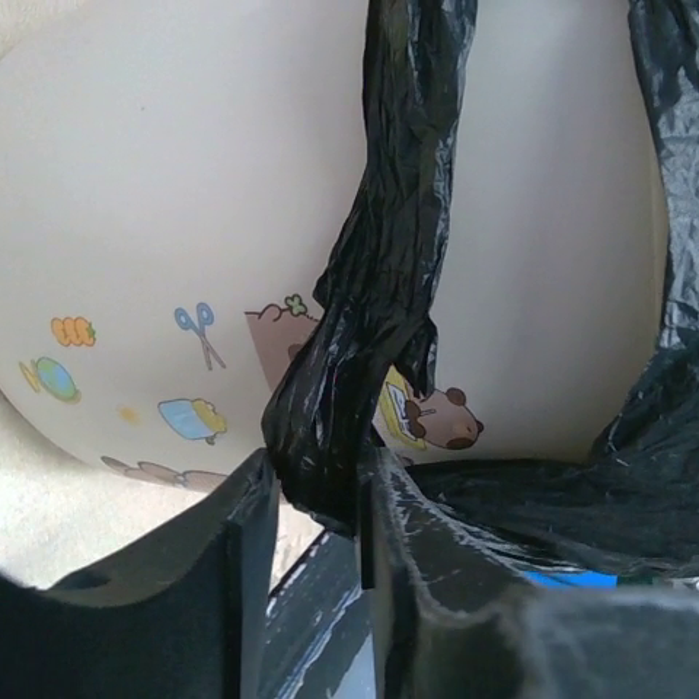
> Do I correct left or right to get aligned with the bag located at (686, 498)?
Measured against the claw, the bag located at (686, 498) lies right.
